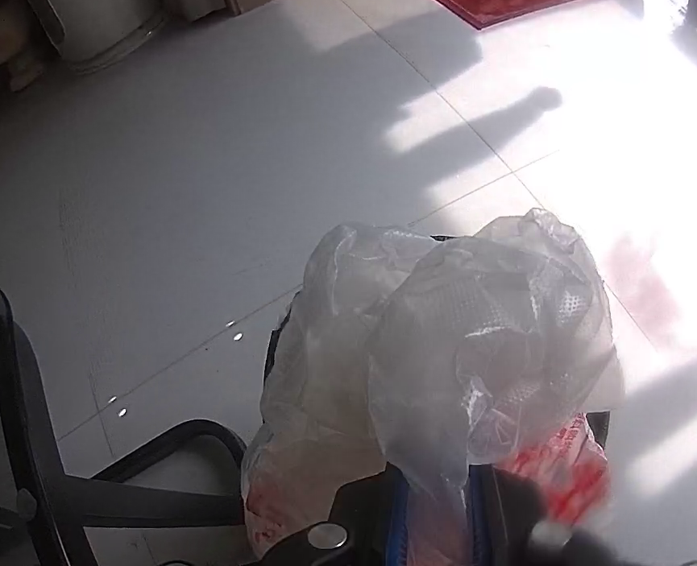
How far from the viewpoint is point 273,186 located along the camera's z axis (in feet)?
2.823

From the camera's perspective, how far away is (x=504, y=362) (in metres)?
0.098

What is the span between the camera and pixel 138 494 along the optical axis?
32.7cm

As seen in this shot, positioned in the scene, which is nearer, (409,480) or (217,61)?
(409,480)

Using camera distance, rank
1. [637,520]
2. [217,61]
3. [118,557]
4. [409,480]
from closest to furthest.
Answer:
[409,480] < [637,520] < [118,557] < [217,61]

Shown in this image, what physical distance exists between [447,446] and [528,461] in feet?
0.091

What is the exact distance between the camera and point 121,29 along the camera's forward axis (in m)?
1.154

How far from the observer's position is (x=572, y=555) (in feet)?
0.210

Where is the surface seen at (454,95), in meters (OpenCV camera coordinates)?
(0.191, -0.365, 0.891)

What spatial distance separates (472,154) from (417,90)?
197mm

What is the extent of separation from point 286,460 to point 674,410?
2.164 ft

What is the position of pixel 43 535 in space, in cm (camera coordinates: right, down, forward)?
(-17.7, 13.1, 21.0)

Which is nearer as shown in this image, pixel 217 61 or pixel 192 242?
pixel 192 242

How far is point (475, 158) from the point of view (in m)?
0.813

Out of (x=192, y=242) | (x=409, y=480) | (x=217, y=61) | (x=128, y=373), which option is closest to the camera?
(x=409, y=480)

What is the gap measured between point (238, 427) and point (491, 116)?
2.249 feet

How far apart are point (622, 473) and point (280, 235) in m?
0.634

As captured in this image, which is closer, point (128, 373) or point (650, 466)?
point (650, 466)

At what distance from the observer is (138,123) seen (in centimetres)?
103.1

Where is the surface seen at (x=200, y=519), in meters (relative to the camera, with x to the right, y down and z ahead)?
(-0.142, 0.207, 0.397)

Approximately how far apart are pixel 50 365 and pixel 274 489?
2.835 feet

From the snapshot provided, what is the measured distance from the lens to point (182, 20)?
3.976ft

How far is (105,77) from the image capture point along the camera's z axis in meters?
1.169
